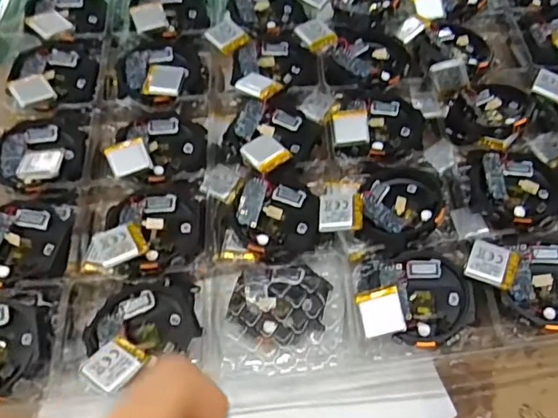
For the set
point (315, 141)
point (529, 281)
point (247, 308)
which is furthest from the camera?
point (315, 141)

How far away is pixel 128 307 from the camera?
10.80 inches

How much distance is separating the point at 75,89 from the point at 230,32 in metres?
0.11

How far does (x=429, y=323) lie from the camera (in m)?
0.25

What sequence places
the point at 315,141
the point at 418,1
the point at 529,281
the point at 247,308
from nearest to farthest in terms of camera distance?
the point at 529,281 < the point at 247,308 < the point at 315,141 < the point at 418,1

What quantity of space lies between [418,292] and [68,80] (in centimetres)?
26.2

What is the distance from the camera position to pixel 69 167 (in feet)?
1.03

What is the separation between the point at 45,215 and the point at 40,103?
0.08m

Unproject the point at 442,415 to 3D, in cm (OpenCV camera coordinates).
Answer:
(8.4, 10.5, 25.5)

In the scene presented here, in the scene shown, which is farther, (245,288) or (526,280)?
(245,288)

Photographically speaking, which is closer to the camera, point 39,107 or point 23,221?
point 23,221

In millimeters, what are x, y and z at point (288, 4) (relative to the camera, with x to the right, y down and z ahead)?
(9, -153, 387)

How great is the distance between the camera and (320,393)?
10.70 inches

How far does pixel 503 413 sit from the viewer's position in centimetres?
25.5

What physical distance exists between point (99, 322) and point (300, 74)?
0.653 ft

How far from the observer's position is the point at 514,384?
0.26 meters

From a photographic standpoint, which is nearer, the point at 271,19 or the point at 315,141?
the point at 315,141

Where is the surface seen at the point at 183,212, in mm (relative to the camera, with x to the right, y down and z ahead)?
(-53, 2, 306)

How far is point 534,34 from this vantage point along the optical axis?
1.114 ft

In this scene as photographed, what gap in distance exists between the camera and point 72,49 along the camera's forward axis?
0.37 metres

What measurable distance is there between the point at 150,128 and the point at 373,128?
0.452ft

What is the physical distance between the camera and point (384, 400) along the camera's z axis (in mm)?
265

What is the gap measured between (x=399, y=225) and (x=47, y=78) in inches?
9.62
